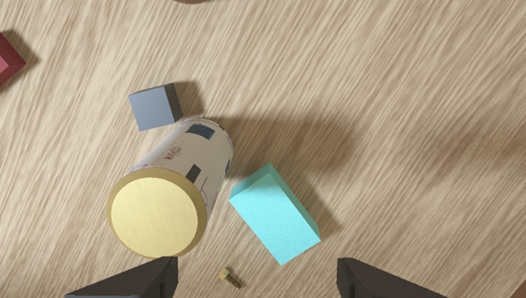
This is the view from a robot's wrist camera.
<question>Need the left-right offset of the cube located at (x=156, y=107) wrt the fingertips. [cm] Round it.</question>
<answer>left: 8</answer>
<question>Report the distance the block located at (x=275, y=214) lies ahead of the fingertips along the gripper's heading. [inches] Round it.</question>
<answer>6</answer>
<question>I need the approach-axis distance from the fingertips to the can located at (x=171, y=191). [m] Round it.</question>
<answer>0.04</answer>
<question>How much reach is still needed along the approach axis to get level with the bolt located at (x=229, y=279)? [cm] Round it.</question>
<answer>18</answer>
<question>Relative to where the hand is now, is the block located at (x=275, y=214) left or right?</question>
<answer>right</answer>
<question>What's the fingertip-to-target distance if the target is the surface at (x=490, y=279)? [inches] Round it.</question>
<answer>11</answer>
